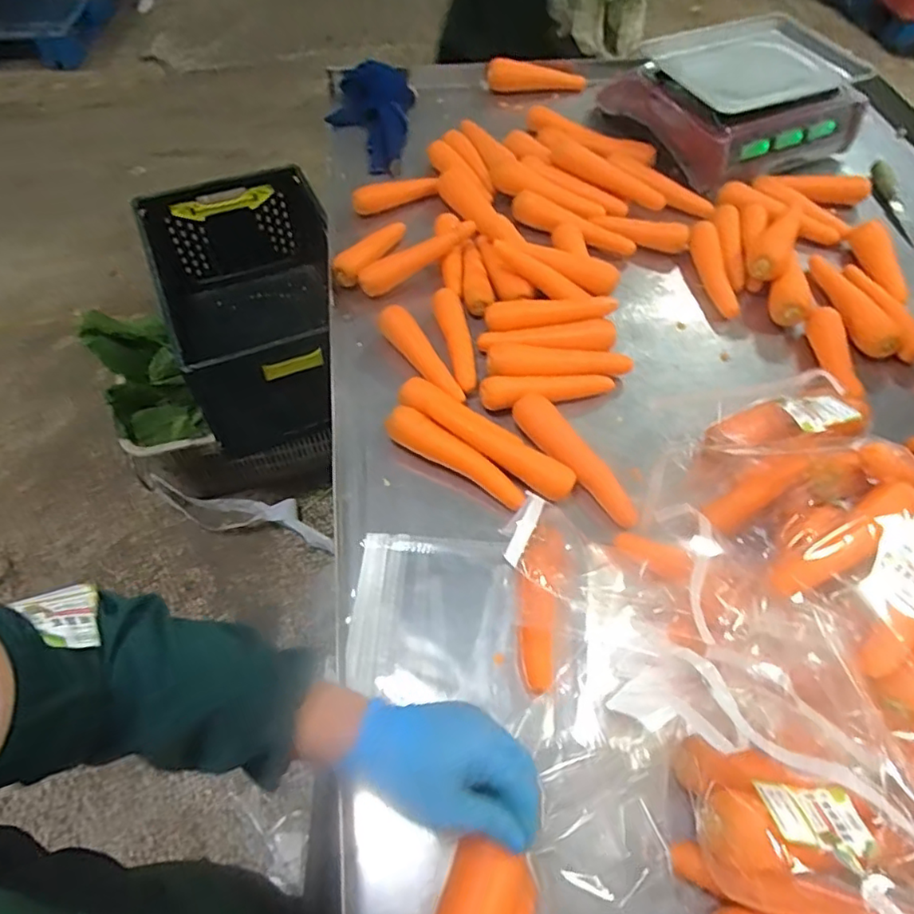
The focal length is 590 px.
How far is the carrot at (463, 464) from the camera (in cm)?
64.2
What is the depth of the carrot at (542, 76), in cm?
112.0
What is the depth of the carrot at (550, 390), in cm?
70.9
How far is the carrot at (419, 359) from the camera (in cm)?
71.6
